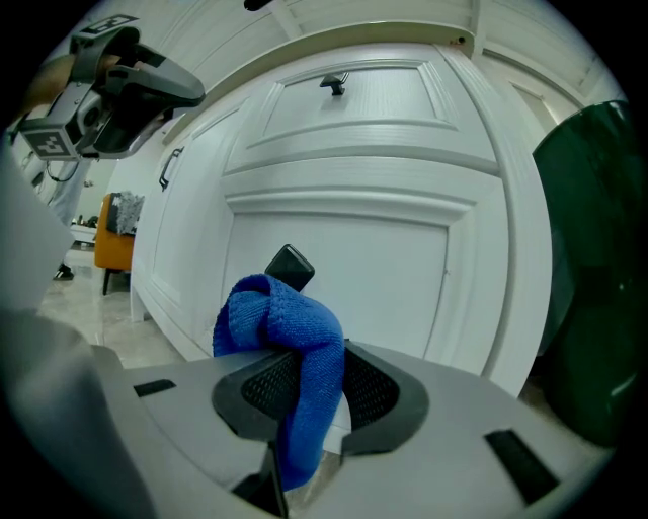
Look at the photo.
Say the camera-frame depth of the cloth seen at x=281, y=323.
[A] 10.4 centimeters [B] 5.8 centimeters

B

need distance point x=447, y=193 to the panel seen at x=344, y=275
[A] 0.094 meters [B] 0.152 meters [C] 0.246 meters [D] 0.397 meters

A

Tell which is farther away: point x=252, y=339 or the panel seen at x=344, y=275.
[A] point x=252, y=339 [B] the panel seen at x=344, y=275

B

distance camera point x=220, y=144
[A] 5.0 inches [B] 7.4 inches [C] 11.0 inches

B

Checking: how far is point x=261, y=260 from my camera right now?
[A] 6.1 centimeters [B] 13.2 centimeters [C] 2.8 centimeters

B

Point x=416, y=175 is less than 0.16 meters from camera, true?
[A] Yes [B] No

A

